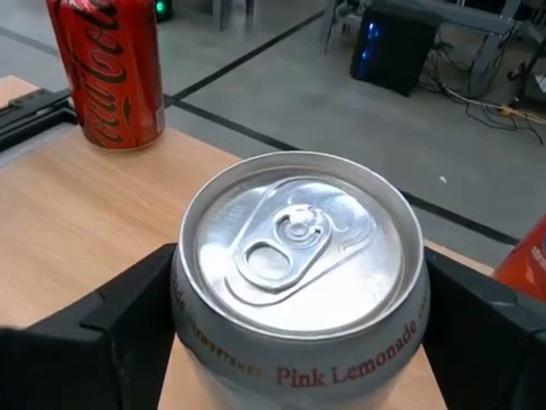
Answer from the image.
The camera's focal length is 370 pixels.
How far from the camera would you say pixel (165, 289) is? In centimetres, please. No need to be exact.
Pixel (165, 289) sits about 8 cm away.
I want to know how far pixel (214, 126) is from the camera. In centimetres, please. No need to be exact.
Close to 200 cm.
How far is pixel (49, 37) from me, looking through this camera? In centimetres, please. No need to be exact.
Roughly 258 cm from the viewpoint.
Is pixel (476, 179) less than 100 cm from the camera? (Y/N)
N.
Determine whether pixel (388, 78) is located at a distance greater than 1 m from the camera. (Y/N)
Y.
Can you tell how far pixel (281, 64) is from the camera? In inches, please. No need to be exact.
The camera is 104 in from pixel (281, 64).
